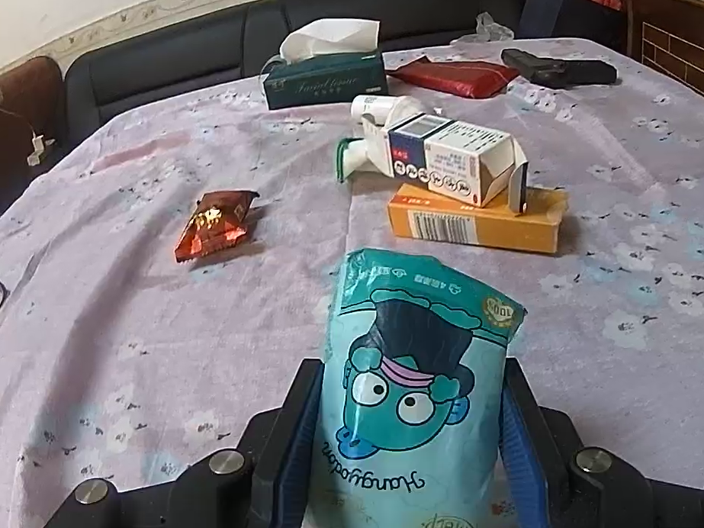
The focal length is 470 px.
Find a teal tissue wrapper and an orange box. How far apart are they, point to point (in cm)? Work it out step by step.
Teal tissue wrapper: pixel (414, 399), depth ~ 9.8 cm
Orange box: pixel (475, 220), depth ~ 26.2 cm
Offset across the image ~ 6.0 cm
Depth offset = 26.2 - 9.8 = 16.4 cm
Total distance = sqrt(offset across the image**2 + depth offset**2) = sqrt(6.0**2 + 16.4**2) = 17.5 cm
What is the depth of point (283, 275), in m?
0.274
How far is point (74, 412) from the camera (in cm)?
18.6
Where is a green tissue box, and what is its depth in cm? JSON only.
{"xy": [323, 78], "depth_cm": 50.8}
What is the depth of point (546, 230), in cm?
24.9
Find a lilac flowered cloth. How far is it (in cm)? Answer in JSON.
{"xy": [109, 353], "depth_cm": 22.3}
